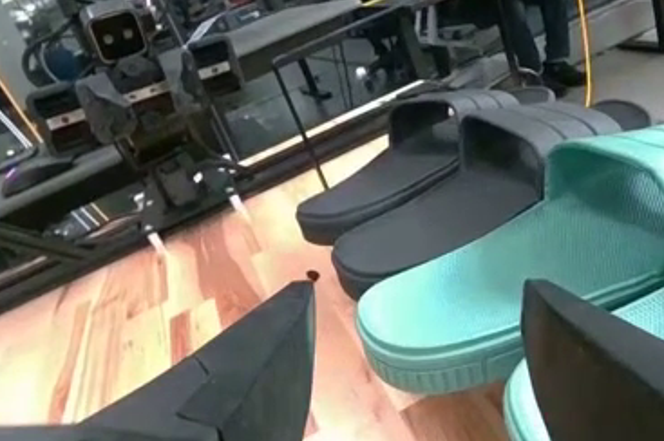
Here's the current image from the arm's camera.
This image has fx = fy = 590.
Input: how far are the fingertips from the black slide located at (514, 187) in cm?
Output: 27
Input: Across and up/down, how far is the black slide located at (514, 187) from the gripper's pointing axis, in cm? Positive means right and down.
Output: 8, 6
